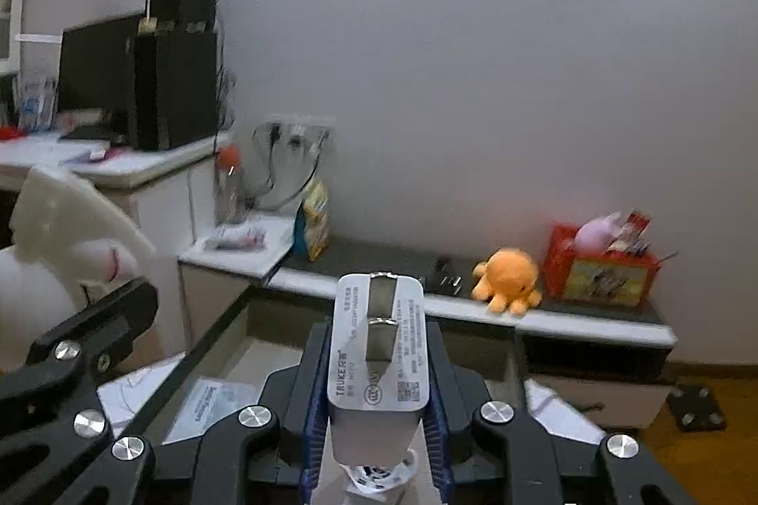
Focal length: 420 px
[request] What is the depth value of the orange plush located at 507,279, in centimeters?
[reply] I'd estimate 105.9 cm.
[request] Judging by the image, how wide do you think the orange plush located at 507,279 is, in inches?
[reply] That'd be about 6.0 in.
